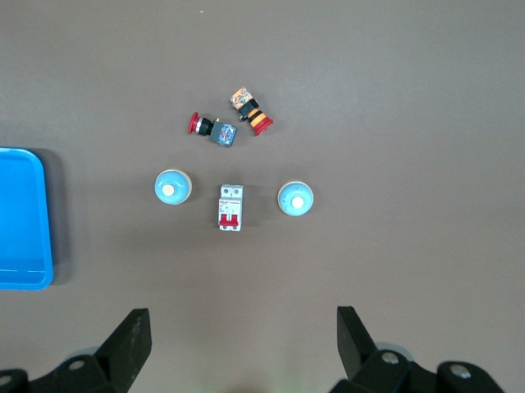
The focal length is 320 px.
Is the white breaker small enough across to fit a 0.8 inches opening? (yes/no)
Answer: No
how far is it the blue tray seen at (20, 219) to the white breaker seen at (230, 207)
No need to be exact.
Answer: 16 inches
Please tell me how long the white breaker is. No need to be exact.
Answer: 3 inches
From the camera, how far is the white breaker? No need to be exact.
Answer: 21 inches
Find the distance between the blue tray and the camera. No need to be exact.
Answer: 23 inches
